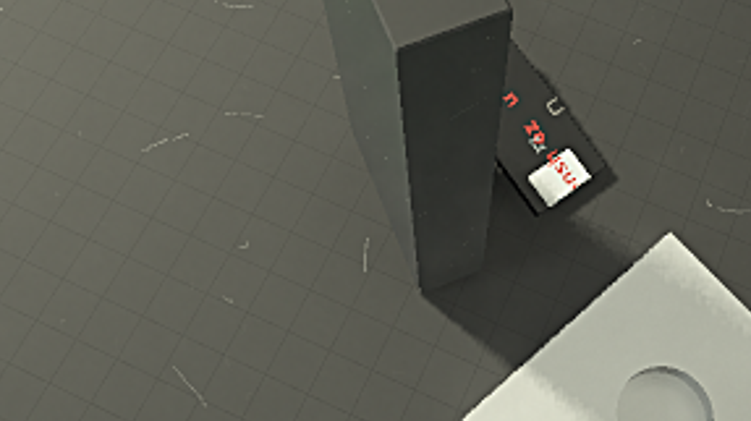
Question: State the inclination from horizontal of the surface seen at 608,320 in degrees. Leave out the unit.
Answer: 0

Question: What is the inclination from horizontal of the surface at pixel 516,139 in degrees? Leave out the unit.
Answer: 11

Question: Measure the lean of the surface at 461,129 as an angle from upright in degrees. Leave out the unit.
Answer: 0

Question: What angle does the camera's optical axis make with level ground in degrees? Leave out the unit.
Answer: 70

